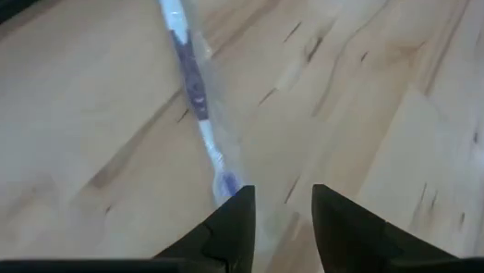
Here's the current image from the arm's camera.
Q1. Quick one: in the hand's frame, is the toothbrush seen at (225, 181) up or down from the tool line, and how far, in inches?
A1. down by 1.0

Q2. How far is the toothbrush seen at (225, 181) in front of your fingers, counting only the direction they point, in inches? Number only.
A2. 2.4

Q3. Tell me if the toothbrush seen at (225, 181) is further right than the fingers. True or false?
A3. false

